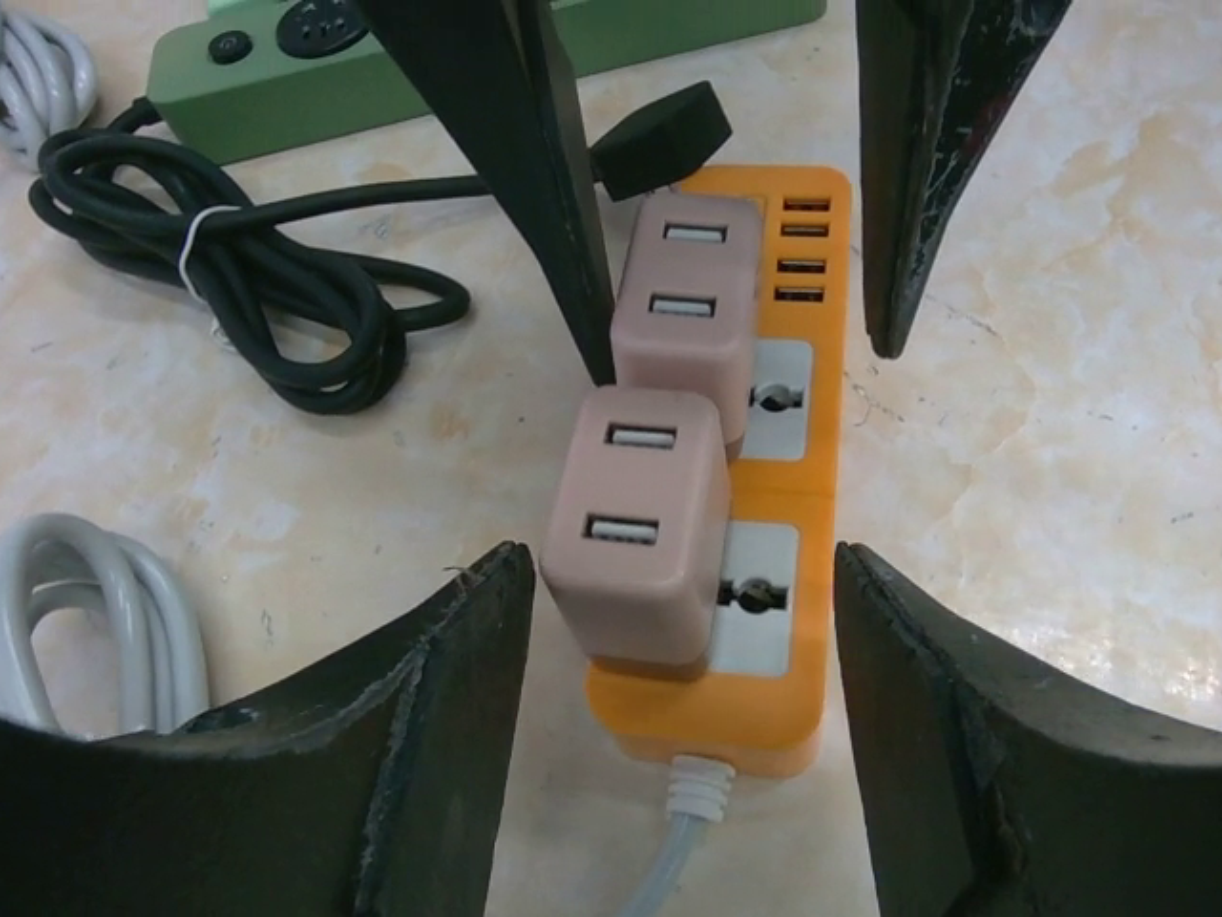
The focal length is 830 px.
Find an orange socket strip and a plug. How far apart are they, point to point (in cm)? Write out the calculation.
Orange socket strip: at (741, 721), depth ≈ 15.5 cm
Plug: at (686, 300), depth ≈ 14.9 cm
Offset in the image plane ≈ 7.8 cm
Depth offset = 15.5 − 14.9 = 0.6 cm
Straight-line distance = √(offset in the image plane² + depth offset²) = √(7.8² + 0.6²) = 7.8 cm
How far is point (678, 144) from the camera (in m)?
0.237
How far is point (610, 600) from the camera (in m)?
0.129
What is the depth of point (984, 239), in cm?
25.1
